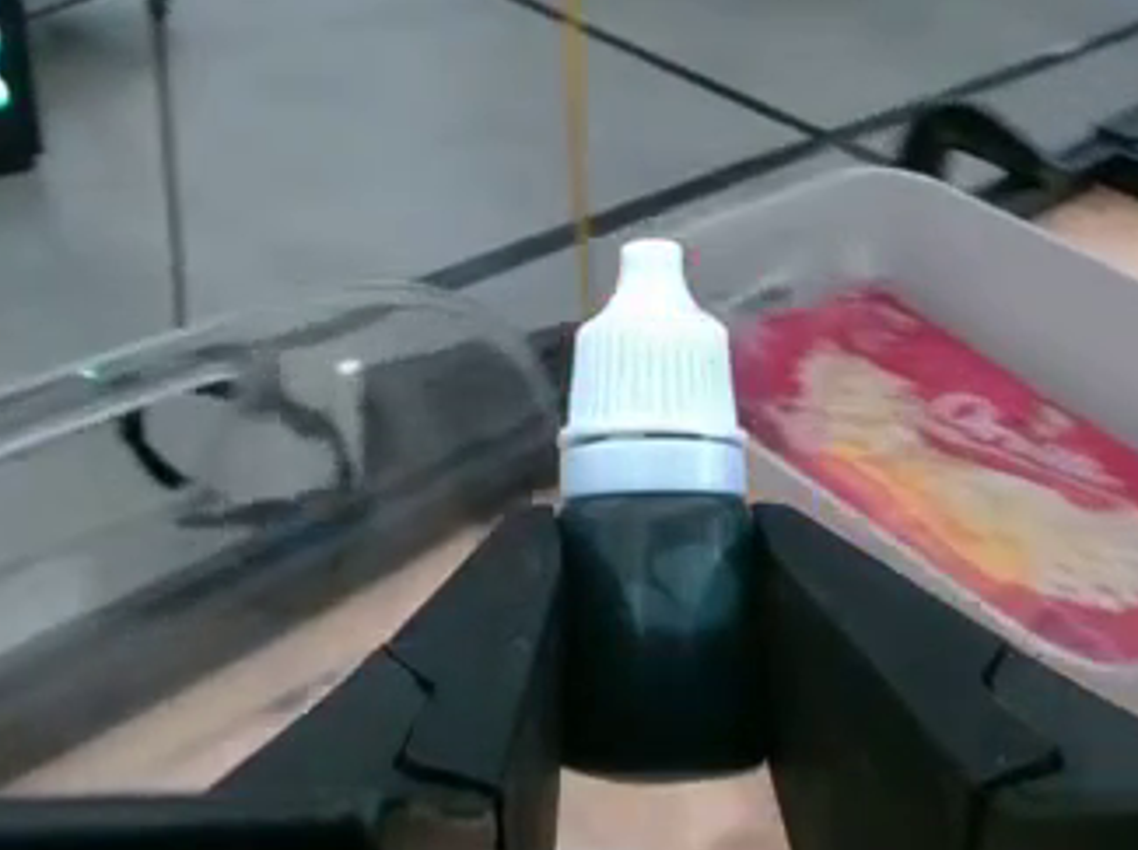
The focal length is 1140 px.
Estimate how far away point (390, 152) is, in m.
2.357
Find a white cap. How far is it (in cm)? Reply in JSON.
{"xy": [653, 435], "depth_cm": 9.8}
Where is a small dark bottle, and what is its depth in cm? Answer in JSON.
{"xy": [660, 540], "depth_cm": 9.5}
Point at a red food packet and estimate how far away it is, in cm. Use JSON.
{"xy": [1041, 512], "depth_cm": 30.1}
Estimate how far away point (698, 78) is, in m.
2.831
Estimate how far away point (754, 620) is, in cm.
9.6
